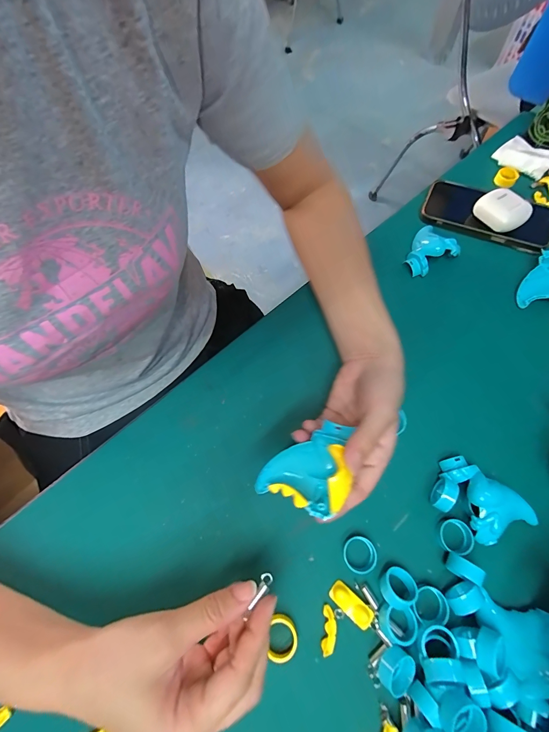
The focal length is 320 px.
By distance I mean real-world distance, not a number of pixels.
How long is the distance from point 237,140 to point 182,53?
0.247 ft

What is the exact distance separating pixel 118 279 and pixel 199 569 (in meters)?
0.225

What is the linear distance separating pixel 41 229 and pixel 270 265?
124.9cm

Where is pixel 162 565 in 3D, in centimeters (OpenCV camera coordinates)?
(-8.8, 15.6, 25.2)

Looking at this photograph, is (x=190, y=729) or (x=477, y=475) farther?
(x=477, y=475)

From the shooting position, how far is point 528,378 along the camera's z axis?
1.056 feet

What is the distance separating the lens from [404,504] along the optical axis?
27.5 centimetres

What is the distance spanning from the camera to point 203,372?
330mm

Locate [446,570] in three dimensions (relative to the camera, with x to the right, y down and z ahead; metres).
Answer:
(0.136, 0.161, 0.254)

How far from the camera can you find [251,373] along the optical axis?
1.072ft

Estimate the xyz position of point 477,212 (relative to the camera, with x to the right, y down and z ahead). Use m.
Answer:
(0.243, -0.184, 0.386)

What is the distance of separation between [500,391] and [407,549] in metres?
0.181

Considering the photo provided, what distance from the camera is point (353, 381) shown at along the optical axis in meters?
0.280

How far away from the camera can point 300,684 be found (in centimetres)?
23.0

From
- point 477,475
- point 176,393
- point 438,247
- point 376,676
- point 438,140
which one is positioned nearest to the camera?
point 376,676

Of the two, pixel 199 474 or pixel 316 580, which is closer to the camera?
pixel 316 580

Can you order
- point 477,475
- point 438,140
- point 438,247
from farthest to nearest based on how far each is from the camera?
1. point 438,140
2. point 438,247
3. point 477,475

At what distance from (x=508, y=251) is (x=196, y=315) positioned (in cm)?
38.2

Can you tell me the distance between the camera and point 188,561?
255 millimetres

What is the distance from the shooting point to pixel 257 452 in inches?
11.52

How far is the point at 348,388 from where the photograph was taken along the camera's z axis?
0.282m

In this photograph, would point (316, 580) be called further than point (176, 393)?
No

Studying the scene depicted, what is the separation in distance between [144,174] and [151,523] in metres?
0.259
